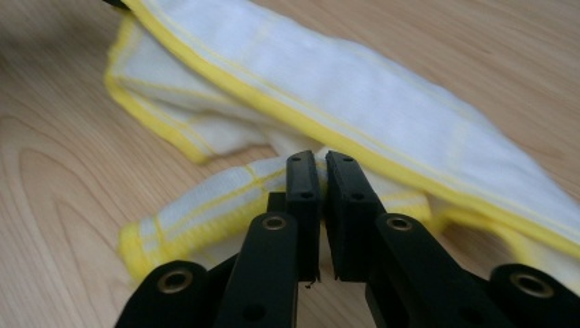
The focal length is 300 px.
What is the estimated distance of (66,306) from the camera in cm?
11.7

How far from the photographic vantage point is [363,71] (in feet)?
0.371

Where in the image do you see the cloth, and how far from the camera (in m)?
(342, 88), 0.107 m

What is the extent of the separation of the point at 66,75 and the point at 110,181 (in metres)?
0.085

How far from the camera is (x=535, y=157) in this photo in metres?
0.178

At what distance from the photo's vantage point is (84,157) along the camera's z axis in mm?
152

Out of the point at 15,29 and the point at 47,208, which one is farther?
the point at 15,29

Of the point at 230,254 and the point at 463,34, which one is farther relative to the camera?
the point at 463,34

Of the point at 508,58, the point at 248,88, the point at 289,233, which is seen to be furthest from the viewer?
the point at 508,58

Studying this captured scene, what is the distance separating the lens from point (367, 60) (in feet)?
0.390

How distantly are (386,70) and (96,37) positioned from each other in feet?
0.639

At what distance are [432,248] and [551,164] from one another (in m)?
0.172

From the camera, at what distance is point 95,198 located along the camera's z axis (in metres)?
0.141

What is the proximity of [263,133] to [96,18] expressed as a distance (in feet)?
0.549

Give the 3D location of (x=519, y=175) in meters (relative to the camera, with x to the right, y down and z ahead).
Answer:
(0.073, 0.004, 0.093)

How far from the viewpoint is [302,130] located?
10.2 cm

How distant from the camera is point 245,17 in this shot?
12.1 centimetres

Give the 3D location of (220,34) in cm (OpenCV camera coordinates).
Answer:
(-2.6, -4.9, 11.2)
